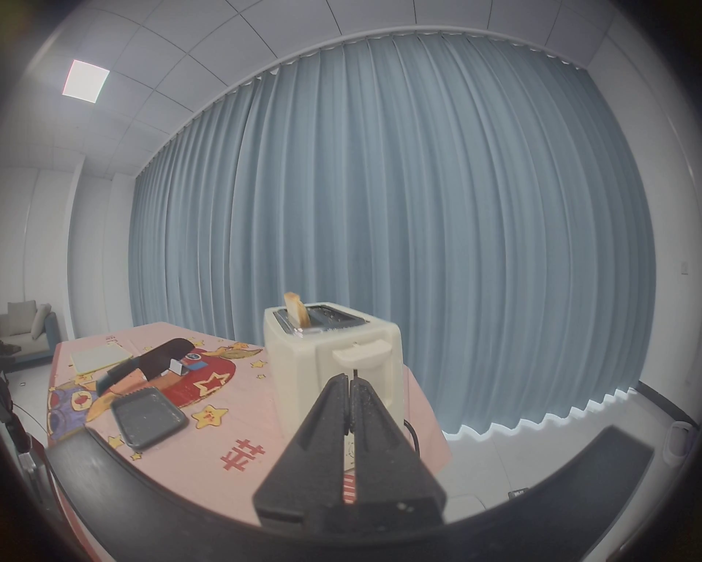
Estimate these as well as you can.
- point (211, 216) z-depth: 47 inches.
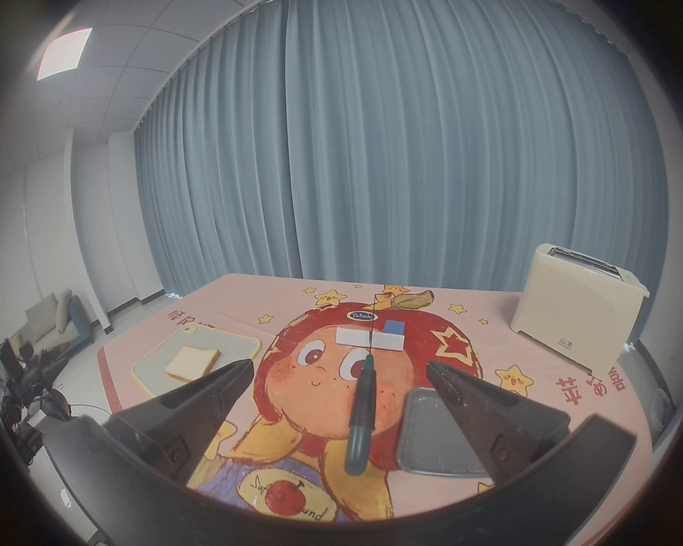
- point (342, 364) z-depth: 11 inches.
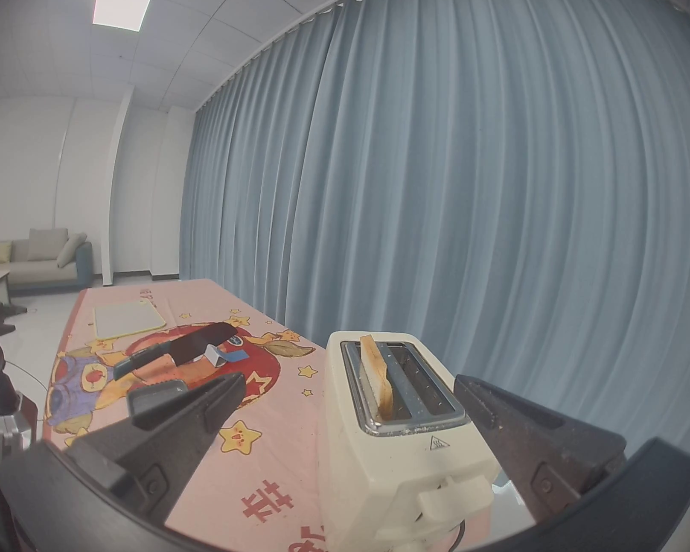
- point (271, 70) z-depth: 55 inches.
